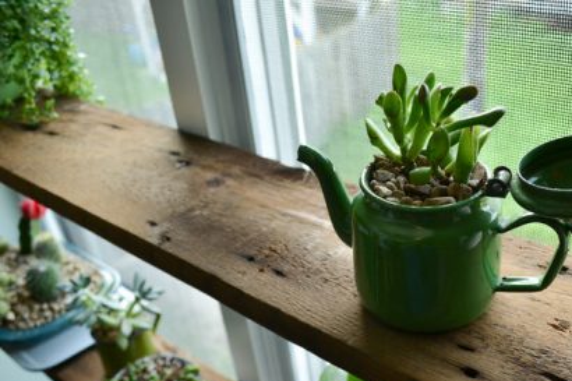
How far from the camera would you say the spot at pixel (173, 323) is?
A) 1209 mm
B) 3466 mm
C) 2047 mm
A
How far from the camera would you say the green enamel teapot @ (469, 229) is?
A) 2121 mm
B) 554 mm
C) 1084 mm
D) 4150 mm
B
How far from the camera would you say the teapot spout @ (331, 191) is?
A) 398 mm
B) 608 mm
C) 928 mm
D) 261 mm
B
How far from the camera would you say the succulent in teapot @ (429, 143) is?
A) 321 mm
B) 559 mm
B
